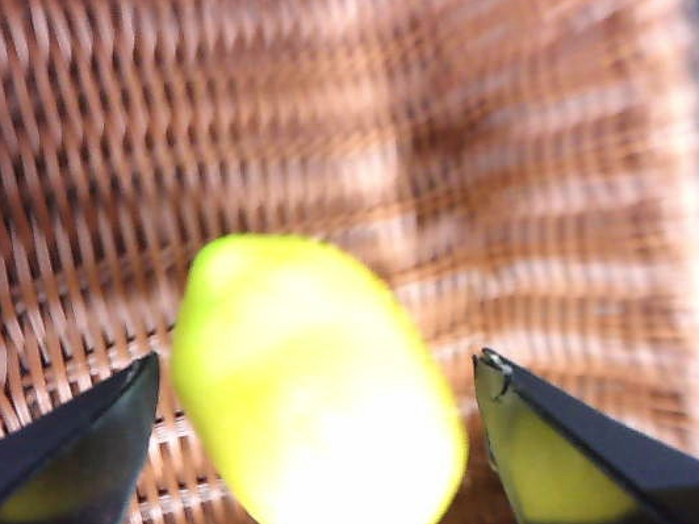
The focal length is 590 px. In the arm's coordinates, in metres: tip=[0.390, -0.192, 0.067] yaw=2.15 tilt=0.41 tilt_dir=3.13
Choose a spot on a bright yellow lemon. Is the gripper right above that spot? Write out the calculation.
Bright yellow lemon: pixel (317, 394)
Going straight down, the gripper lands at: (319, 370)
Error right in the image ≈ -0.003 m
Error up in the image ≈ -0.003 m
Image right, in the arm's axes = (cos(yaw), sin(yaw)) = (cos(2.15), sin(2.15)) = (-0.547, 0.837)
Image up, in the arm's axes = (-sin(yaw), cos(yaw)) = (-0.837, -0.547)
Move = error right × image right + error up × image up = -0.003 × (-0.547, 0.837) + (-0.003) × (-0.837, -0.547) = (0.004, -0.001) m
New position = tip + move = (0.390, -0.192) + (0.004, -0.001) = (0.394, -0.193) m
Distance to move = √(0.004² + (-0.001)²) = 0.004 m
Lined up (within 0.02 m)? 0.004 < 0.02, so yes
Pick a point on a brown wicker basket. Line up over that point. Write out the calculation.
Brown wicker basket: pixel (442, 146)
Going straight down, the gripper lands at: (319, 370)
Error right in the image ≈ 0.049 m
Error up in the image ≈ 0.057 m
Image right, in the arm's axes = (cos(yaw), sin(yaw)) = (cos(2.15), sin(2.15)) = (-0.547, 0.837)
Image up, in the arm's axes = (-sin(yaw), cos(yaw)) = (-0.837, -0.547)
Move = error right × image right + error up × image up = 0.049 × (-0.547, 0.837) + 0.057 × (-0.837, -0.547) = (-0.075, 0.010) m
New position = tip + move = (0.390, -0.192) + (-0.075, 0.010) = (0.315, -0.182) m
Distance to move = √((-0.075)² + 0.010²) = 0.076 m
Lined up already (within 0.02 m)? 0.076 ≥ 0.02, so no
